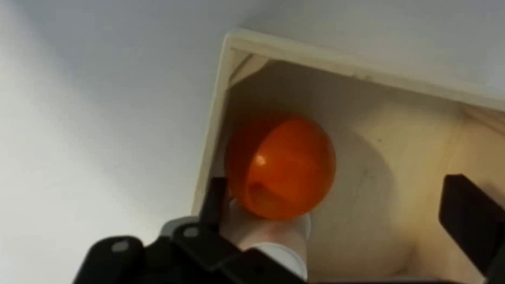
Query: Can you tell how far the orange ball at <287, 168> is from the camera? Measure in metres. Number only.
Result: 0.164
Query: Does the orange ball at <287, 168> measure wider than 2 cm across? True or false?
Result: true
